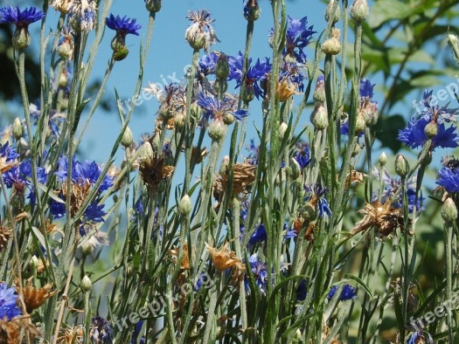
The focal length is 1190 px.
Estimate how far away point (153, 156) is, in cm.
76.7
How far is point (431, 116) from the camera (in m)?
0.762
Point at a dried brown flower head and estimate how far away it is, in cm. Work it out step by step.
Pixel: (381, 219)
Endpoints: (358, 222), (403, 221)
Size in pixels = sqrt((403 - 358)**2 + (222 - 221)**2) = 45 px
Real size ~ 2.9 cm
Distance = focal length * real size / size in pixels = 1190 * 2.9 / 45 = 76.7 cm
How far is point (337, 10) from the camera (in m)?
0.761
